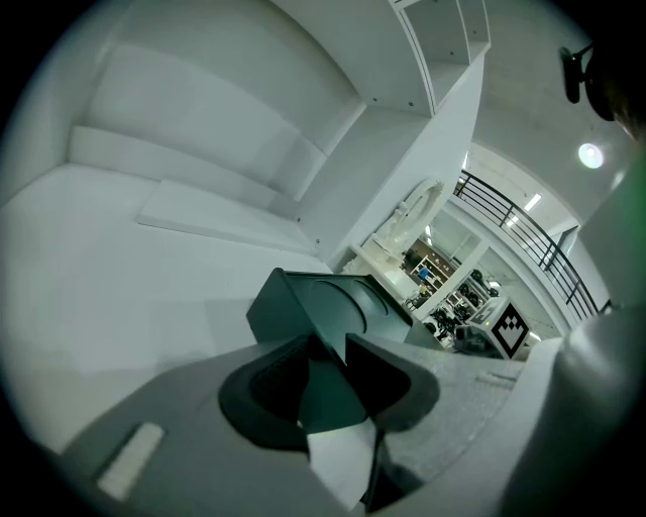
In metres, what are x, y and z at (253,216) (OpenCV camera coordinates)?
(-0.183, -0.111, 0.365)

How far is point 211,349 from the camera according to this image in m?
0.110

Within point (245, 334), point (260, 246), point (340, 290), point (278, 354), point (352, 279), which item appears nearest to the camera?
point (278, 354)

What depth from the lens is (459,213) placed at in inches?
103.63

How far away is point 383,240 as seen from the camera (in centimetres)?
102.8

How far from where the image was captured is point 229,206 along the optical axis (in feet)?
1.073

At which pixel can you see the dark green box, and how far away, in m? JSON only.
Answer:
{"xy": [341, 300], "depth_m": 0.182}

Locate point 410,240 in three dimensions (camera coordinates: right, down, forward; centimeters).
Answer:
(96.1, -21.1, 157.1)

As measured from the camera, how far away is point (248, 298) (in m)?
0.188

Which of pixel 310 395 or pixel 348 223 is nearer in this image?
pixel 310 395

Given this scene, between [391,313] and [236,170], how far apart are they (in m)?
0.504

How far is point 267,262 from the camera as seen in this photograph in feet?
0.908

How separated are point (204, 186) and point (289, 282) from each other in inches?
14.86

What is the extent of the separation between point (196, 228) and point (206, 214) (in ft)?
0.190

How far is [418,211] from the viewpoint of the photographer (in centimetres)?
121.8

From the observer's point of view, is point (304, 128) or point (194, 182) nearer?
point (194, 182)

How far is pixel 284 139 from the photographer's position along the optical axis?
366 millimetres

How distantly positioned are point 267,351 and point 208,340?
0.300 feet
